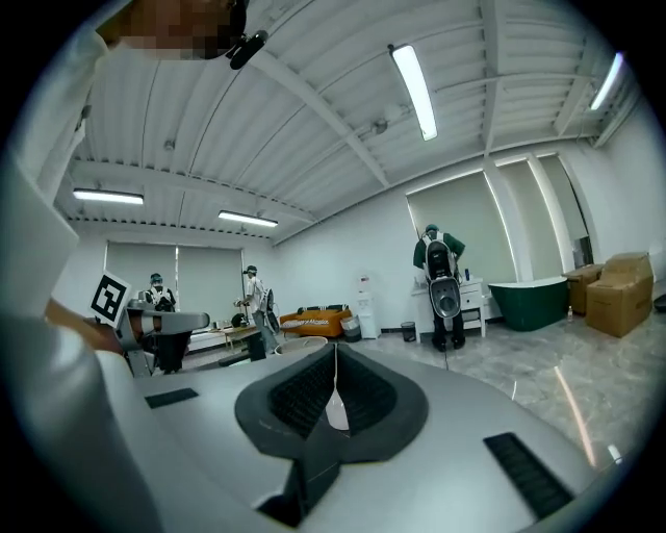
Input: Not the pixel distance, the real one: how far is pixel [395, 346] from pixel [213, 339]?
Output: It's about 13.1 ft.
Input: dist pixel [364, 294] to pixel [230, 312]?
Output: About 11.8 ft.
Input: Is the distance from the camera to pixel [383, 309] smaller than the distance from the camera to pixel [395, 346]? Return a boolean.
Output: false
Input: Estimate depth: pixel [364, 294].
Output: Roughly 9.4 ft.
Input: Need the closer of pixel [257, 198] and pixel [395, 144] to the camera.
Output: It looks like pixel [395, 144] is nearer.
